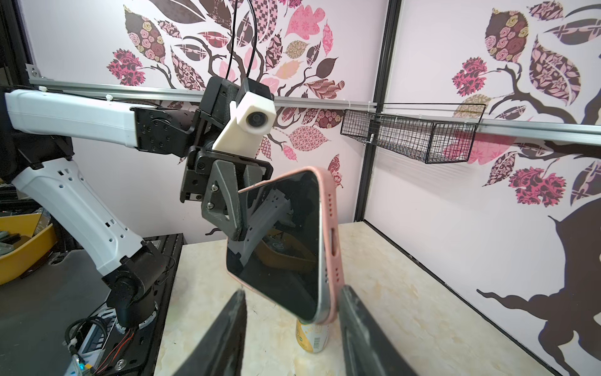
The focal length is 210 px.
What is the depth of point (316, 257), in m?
0.097
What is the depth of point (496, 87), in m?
0.505
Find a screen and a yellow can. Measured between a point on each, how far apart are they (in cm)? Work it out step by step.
Screen: pixel (282, 243), depth ≈ 12.7 cm
Yellow can: pixel (314, 337), depth ≈ 38.6 cm
Difference across the image ≈ 24.1 cm
Depth difference = 38.6 − 12.7 = 25.9 cm
Distance = √(difference across the image² + depth difference²) = √(24.1² + 25.9²) = 35.4 cm
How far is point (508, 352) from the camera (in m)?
0.431
